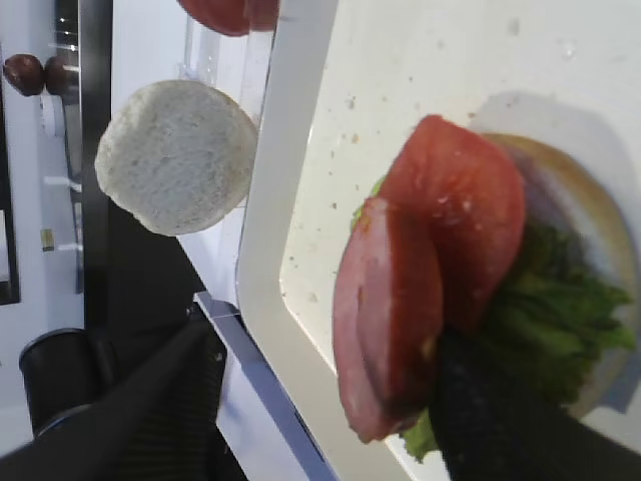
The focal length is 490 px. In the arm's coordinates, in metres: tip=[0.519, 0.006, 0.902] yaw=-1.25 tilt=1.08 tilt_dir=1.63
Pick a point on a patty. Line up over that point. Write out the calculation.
Patty: at (386, 312)
Spot straight below the gripper: (351, 353)
Gap right in the image ≈ 0.014 m
Gap up in the image ≈ 0.016 m
Image right, in the arm's axes = (cos(yaw), sin(yaw)) = (cos(-1.25), sin(-1.25)) = (0.315, -0.949)
Image up, in the arm's axes = (-sin(yaw), cos(yaw)) = (0.949, 0.315)
Move = gap right × image right + gap up × image up = 0.014 × (0.315, -0.949) + 0.016 × (0.949, 0.315) = (0.020, -0.008) m
Goal = tip + move = (0.519, 0.006) + (0.020, -0.008) = (0.539, -0.002) m
Distance to move = √(0.020² + (-0.008)²) = 0.022 m
Lined up before moving (within 0.02 m)? 0.022 ≥ 0.02, so no
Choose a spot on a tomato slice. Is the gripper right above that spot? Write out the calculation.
Tomato slice: at (471, 200)
Spot straight below the gripper: (351, 353)
Gap right in the image ≈ 0.007 m
Gap up in the image ≈ 0.039 m
Image right, in the arm's axes = (cos(yaw), sin(yaw)) = (cos(-1.25), sin(-1.25)) = (0.315, -0.949)
Image up, in the arm's axes = (-sin(yaw), cos(yaw)) = (0.949, 0.315)
Move = gap right × image right + gap up × image up = 0.007 × (0.315, -0.949) + 0.039 × (0.949, 0.315) = (0.039, 0.006) m
Goal = tip + move = (0.519, 0.006) + (0.039, 0.006) = (0.558, 0.012) m
Distance to move = √(0.039² + 0.006²) = 0.039 m
Lined up (within 0.02 m)? 0.039 ≥ 0.02, so no
